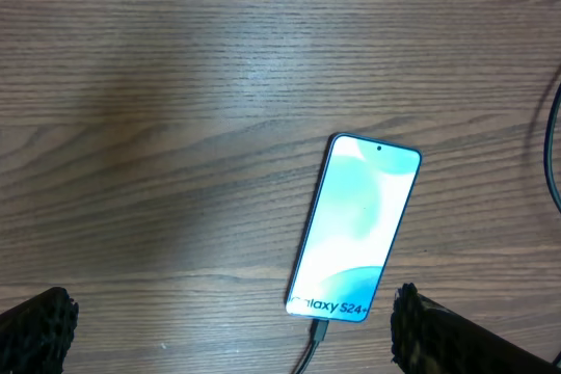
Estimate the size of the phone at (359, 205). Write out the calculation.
Actual size: about 15.8 cm
Edge pixels: (327, 318), (378, 141)
Size in pixels = sqrt((378 - 327)^2 + (318 - 141)^2) = 184 px
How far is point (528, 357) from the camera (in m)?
0.060
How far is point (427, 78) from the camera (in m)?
0.256
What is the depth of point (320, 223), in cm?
27.1
